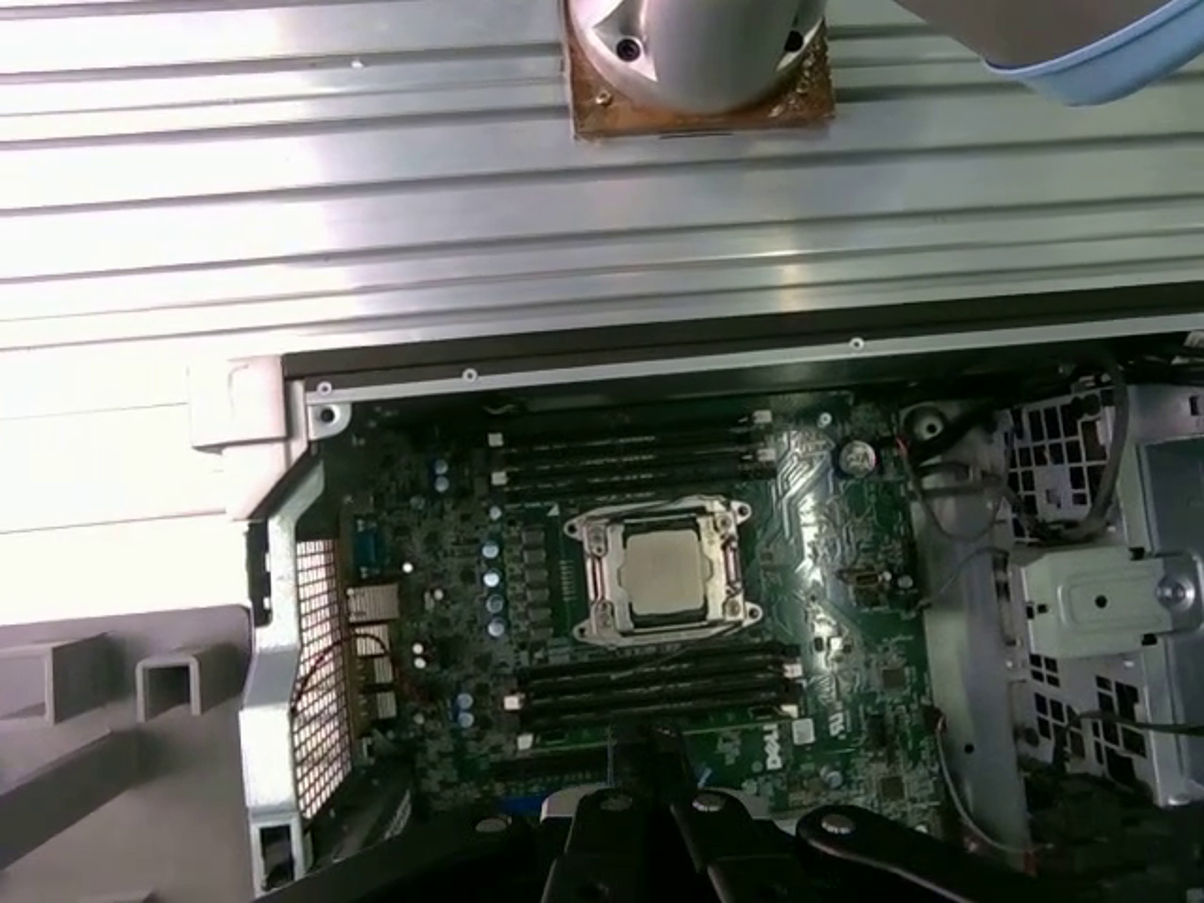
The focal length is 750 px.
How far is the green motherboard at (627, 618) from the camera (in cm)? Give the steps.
Actual size ≈ 28.6 cm
Edges: (379, 624), (917, 611)
Apparent size = √((917 − 379)² + (624 − 611)²) = 538 px
Depth = focal length × actual size / apparent size = 750 × 28.6 / 538 = 39.9 cm
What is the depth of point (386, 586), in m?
0.36
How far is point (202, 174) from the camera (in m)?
0.42
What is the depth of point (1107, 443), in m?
0.34
